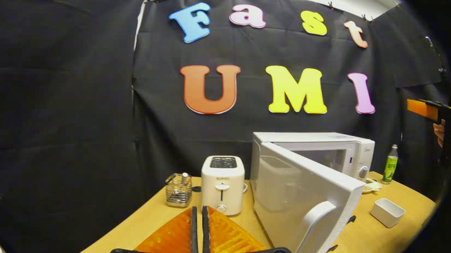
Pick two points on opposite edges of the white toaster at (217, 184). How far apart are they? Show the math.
True span: about 12.0 cm
Edge pixels: (202, 185), (245, 184)
Span in pixels = sqrt((245 - 202)^2 + (185 - 184)^2) = 43 px
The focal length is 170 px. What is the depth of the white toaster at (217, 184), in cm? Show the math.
Distance = focal length * true span / span in pixels = 170 * 12.0 / 43 = 47.4 cm
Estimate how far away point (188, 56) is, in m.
0.862
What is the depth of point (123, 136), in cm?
80.9
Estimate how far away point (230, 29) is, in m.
0.830
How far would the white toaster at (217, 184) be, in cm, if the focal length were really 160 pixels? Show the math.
Distance = focal length * true span / span in pixels = 160 * 12.0 / 43 = 44.7 cm
